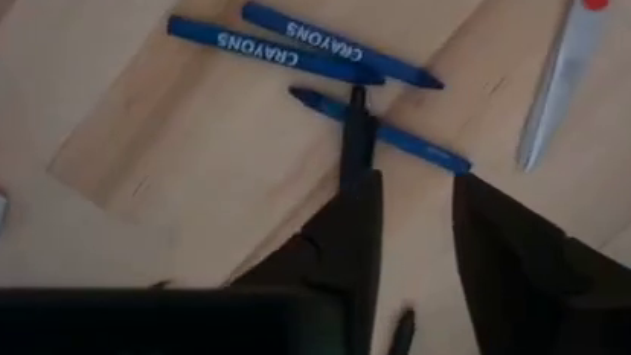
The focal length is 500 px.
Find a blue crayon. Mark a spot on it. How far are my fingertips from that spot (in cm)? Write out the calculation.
Where the fingertips would meet: pixel (425, 200), depth ≈ 11.0 cm
Blue crayon: pixel (185, 28), depth ≈ 19.0 cm
Ahead = object depth − fingertip depth = 19.0 − 11.0 = 8.0 cm
Right of the fingertips ≈ -8.5 cm
Down from the fingertips ≈ -5.2 cm
Straight-line distance = √(ahead² + right² + down²) = √(8.0² + (-8.5)² + (-5.2)²) = 12.8 cm
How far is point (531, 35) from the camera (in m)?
0.213
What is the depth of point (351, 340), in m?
0.062
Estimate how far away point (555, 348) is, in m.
0.061
